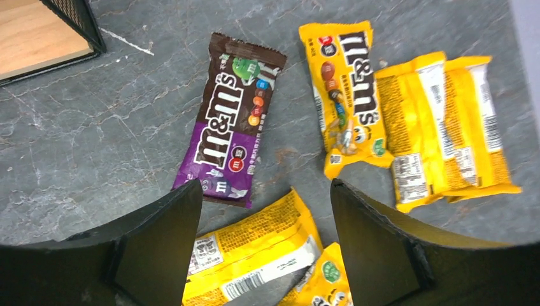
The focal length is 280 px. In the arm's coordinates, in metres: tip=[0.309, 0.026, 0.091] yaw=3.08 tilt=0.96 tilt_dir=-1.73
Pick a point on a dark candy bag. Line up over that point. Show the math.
Dark candy bag: at (246, 64)
Going straight down, the gripper lands at: (254, 180)
Error right in the picture ≈ -0.007 m
Error up in the picture ≈ 0.092 m
Picture right, in the arm's axes = (cos(yaw), sin(yaw)) = (cos(3.08), sin(3.08)) = (-0.998, 0.062)
Picture up, in the arm's axes = (-sin(yaw), cos(yaw)) = (-0.062, -0.998)
Move = error right × picture right + error up × picture up = -0.007 × (-0.998, 0.062) + 0.092 × (-0.062, -0.998) = (0.001, -0.092) m
Target = tip + move = (0.309, 0.026) + (0.001, -0.092) = (0.310, -0.066) m
Length of the move = √(0.001² + (-0.092)²) = 0.092 m
Lined up already (within 0.02 m)? 0.092 ≥ 0.02, so no
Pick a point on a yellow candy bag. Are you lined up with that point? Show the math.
Yellow candy bag: at (336, 43)
Going straight down, the gripper lands at: (254, 180)
Error right in the picture ≈ 0.064 m
Error up in the picture ≈ 0.110 m
Picture right, in the arm's axes = (cos(yaw), sin(yaw)) = (cos(3.08), sin(3.08)) = (-0.998, 0.062)
Picture up, in the arm's axes = (-sin(yaw), cos(yaw)) = (-0.062, -0.998)
Move = error right × picture right + error up × picture up = 0.064 × (-0.998, 0.062) + 0.110 × (-0.062, -0.998) = (-0.071, -0.106) m
Target = tip + move = (0.309, 0.026) + (-0.071, -0.106) = (0.238, -0.080) m
Length of the move = √((-0.071)² + (-0.106)²) = 0.128 m
Lined up (within 0.02 m)? 0.128 ≥ 0.02, so no
